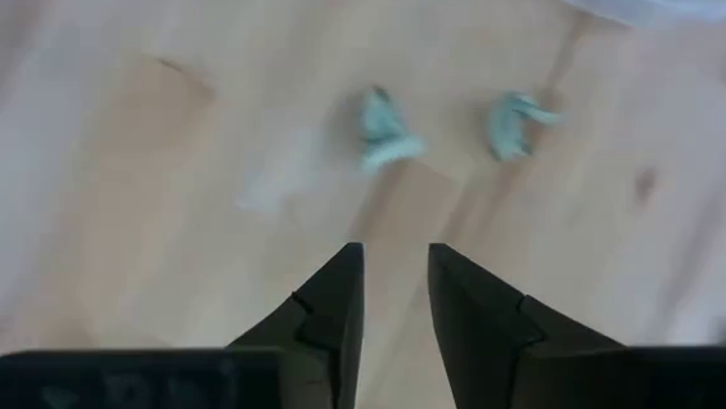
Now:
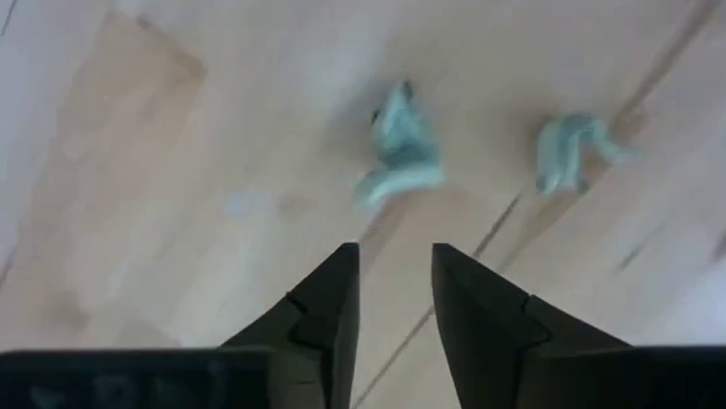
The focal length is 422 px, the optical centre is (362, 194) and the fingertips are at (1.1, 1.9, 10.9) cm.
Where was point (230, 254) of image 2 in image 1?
[237, 255]
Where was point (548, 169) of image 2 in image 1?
[498, 141]
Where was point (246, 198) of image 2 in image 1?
[251, 200]
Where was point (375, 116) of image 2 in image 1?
[360, 114]
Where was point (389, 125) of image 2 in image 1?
[370, 118]
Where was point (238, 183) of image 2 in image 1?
[244, 186]
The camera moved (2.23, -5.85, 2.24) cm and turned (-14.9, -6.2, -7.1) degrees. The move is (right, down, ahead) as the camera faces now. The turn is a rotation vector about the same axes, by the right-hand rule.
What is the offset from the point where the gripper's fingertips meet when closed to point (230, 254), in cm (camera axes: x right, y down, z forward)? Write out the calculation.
Same point in image 1: (237, 255)
Lens distortion: small
Corrected for the turn = (237, 255) rotated by (14.9, 6.2, 7.1) degrees = (286, 132)
Parallax in y = 132 - 254 = -122 px
Pixels from centre = 132 - 194 = -62 px
Depth = (focal length × move down - pixels from centre × move ahead) / parallax = (422 × (-5.85) - (-62) × 2.24) / (-122) = (-2468.7 - (-138.88)) / (-122) = -2329.82 / (-122) = 19.1 cm
Right of the camera = (x - centre x) × depth / focal length = (230 - 362) × 19.1 / 422 = -6.0 cm
Down from the camera = (y - centre y) × depth / focal length = (254 - 194) × 19.1 / 422 = 2.7 cm
From the fingertips = (right, down, depth) - fingertips = (-6.0, 2.7, 19.1) - (1.1, 1.9, 10.9) = (-7.1, 0.8, 8.2) cm
Between the fingers? no
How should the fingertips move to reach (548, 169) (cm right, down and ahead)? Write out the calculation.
Same point in image 1: (498, 141)
Lens distortion: small
Corrected for the turn = (498, 141) rotated by (14.9, 6.2, 7.1) degrees = (575, 41)
Parallax in y = 41 - 169 = -128 px
Pixels from centre = 41 - 194 = -153 px
Depth = (focal length × move down - pixels from centre × move ahead) / parallax = (422 × (-5.85) - (-153) × 2.24) / (-128) = (-2468.7 - (-342.72)) / (-128) = -2125.98 / (-128) = 16.6 cm
Right of the camera = (x - centre x) × depth / focal length = (548 - 362) × 16.6 / 422 = 7.3 cm
Down from the camera = (y - centre y) × depth / focal length = (169 - 194) × 16.6 / 422 = -1.0 cm
From the fingertips = (right, down, depth) - fingertips = (7.3, -1.0, 16.6) - (1.1, 1.9, 10.9) = (6.2, -2.9, 5.7) cm
Between the fingers? no
